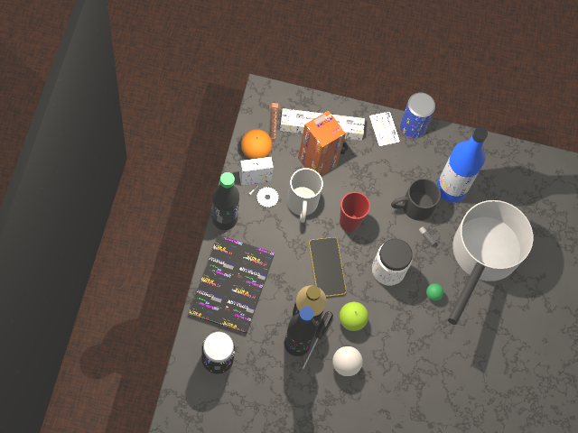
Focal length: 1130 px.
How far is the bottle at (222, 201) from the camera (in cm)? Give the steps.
Actual size: about 5.9 cm
Edge pixels: (212, 201), (238, 201)
Size in pixels = 238 - 212 = 26 px
Depth = focal length * actual size / size in pixels = 1130 * 5.9 / 26 = 256.4 cm
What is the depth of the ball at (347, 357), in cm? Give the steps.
Actual size: about 6.3 cm
Edge pixels: (347, 346), (347, 375)
Size in pixels = 375 - 346 = 29 px
Depth = focal length * actual size / size in pixels = 1130 * 6.3 / 29 = 245.5 cm
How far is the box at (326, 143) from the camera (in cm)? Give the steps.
Actual size: about 9.0 cm
Edge pixels: (303, 137), (340, 147)
Size in pixels = sqrt((340 - 303)^2 + (147 - 137)^2) = 38 px
Depth = focal length * actual size / size in pixels = 1130 * 9.0 / 38 = 267.6 cm
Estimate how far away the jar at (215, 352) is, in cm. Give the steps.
Actual size: about 7.0 cm
Edge pixels: (201, 352), (234, 352)
Size in pixels = 234 - 201 = 33 px
Depth = focal length * actual size / size in pixels = 1130 * 7.0 / 33 = 239.7 cm
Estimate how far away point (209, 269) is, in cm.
259.4
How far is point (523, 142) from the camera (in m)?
2.799
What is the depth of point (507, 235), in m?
2.695
